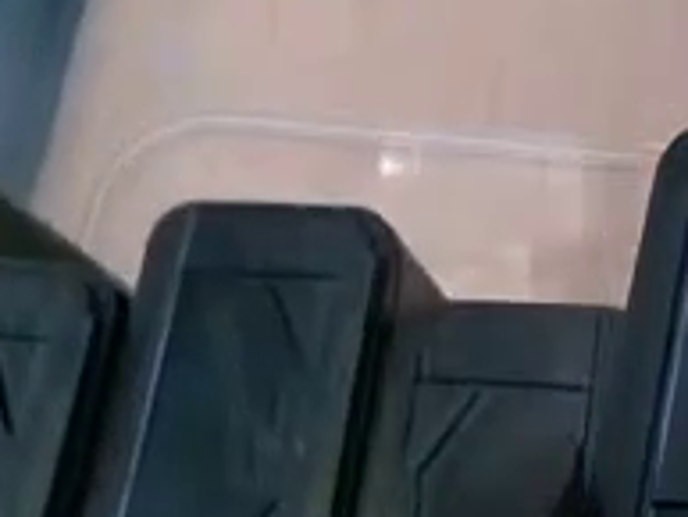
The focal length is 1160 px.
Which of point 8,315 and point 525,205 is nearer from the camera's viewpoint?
point 8,315

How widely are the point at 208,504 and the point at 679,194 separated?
0.056 meters

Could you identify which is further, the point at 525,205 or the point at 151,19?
the point at 151,19

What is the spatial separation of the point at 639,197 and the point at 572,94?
2.8cm

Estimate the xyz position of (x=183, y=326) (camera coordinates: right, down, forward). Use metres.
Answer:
(-0.016, 0.007, 0.133)

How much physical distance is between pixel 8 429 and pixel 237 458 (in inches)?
1.00

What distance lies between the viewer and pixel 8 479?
130 millimetres

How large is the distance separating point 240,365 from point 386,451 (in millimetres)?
19

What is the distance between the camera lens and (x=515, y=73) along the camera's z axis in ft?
0.793

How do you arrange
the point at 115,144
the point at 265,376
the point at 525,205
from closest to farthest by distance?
the point at 265,376
the point at 525,205
the point at 115,144

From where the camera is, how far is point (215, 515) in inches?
4.77

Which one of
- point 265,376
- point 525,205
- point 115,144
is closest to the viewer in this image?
point 265,376

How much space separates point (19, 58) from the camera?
260 mm

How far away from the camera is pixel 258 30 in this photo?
261 mm

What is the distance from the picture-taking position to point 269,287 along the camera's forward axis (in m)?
0.132

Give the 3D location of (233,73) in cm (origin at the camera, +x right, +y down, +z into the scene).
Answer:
(-2.1, -3.9, 25.8)

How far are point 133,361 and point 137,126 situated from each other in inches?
5.20

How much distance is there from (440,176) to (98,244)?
0.069 metres

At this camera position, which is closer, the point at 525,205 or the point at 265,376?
the point at 265,376

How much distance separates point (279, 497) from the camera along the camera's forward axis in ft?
0.392

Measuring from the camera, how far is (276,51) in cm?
25.8

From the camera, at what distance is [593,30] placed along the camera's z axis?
0.241 meters

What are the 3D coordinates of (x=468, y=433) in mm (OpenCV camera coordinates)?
(13, 17, 116)
